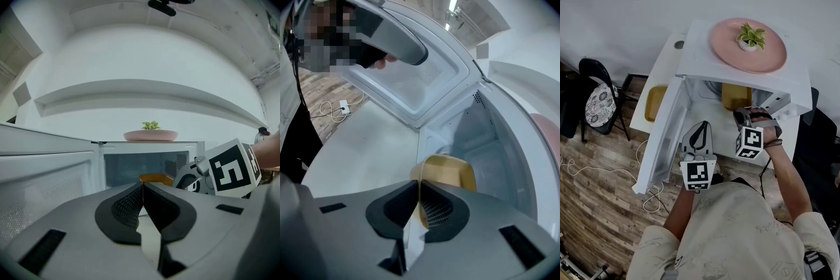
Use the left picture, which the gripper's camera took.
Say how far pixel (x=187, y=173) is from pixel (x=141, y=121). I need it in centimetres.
around 56.7 centimetres
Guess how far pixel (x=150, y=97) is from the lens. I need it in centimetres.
around 69.5 centimetres
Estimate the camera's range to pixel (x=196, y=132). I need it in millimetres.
around 711 millimetres
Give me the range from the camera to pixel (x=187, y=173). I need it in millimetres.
around 166 millimetres
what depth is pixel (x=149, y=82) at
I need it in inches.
around 21.9 inches
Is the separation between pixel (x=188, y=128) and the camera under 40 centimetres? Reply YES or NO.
NO
